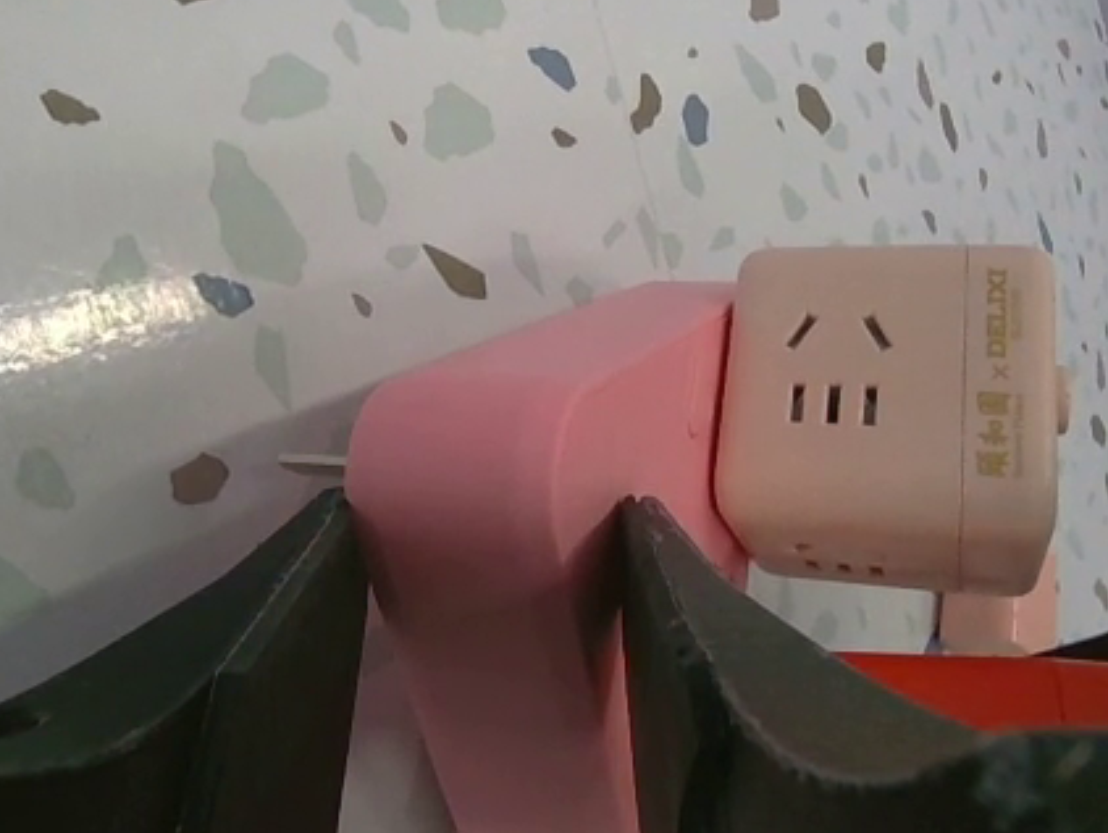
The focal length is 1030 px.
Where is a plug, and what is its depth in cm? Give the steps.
Location: (894, 390)
Edges: (724, 394), (1064, 427)
Apparent size = √((1064 − 724)² + (427 − 394)²) = 342 px
Real size ≈ 5.7 cm
Depth = focal length × real size ÷ apparent size = 1030 × 5.7 ÷ 342 = 17.2 cm
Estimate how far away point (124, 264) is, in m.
0.164
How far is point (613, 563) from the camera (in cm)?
14.2
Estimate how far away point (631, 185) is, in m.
0.262
